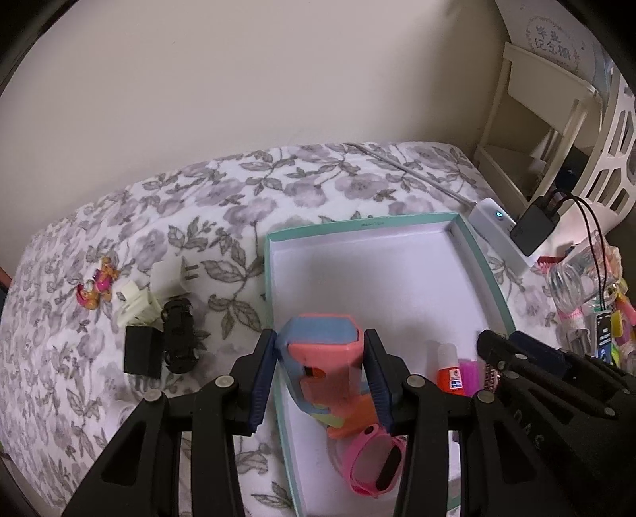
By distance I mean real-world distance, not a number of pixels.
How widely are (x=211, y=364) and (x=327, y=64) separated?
0.446 metres

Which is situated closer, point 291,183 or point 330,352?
point 330,352

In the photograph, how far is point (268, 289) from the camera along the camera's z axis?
0.696ft

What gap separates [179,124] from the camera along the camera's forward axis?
32.6 centimetres

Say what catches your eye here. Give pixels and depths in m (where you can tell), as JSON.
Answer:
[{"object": "orange block", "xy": [354, 418]}, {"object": "pink watch", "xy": [376, 461], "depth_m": 0.153}, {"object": "pink-and-blue toy", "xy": [320, 358], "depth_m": 0.098}, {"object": "teal box", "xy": [370, 226], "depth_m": 0.258}]

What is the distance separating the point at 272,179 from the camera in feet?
1.105

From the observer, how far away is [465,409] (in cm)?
6.3

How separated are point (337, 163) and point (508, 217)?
270 millimetres

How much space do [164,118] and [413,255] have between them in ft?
1.516

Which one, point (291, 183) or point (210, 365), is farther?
point (291, 183)

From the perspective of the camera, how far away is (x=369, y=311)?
22.6cm

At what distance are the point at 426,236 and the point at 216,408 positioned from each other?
0.278 metres

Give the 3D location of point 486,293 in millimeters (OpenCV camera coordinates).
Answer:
(186, 22, 221)

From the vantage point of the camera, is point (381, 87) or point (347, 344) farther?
point (381, 87)

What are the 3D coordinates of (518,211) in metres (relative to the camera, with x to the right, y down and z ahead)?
(0.376, -0.116, 0.328)

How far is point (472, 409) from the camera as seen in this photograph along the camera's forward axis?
0.200 feet

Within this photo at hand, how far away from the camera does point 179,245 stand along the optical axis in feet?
0.919

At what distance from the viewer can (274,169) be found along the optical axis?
35.3cm
